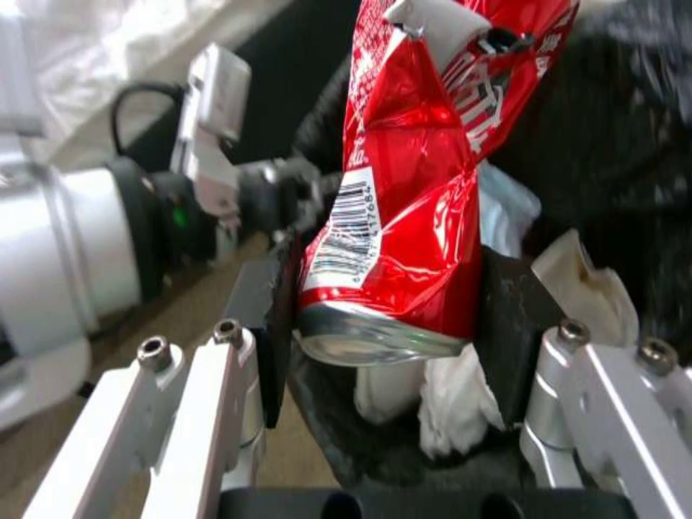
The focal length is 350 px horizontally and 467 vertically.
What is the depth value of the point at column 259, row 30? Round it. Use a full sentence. The scene depth at the point at column 259, row 30 is 51 cm.
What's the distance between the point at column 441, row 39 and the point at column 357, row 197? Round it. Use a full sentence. The real-world distance between the point at column 441, row 39 and the point at column 357, row 197 is approximately 4 cm.
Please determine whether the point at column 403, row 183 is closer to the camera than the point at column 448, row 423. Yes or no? Yes.
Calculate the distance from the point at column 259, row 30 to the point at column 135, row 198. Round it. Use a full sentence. The real-world distance between the point at column 259, row 30 and the point at column 135, row 198 is approximately 39 cm.
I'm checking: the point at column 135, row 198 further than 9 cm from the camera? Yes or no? Yes.
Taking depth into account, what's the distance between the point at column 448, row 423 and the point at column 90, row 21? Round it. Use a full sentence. The distance separating the point at column 448, row 423 and the point at column 90, row 21 is roughly 51 cm.
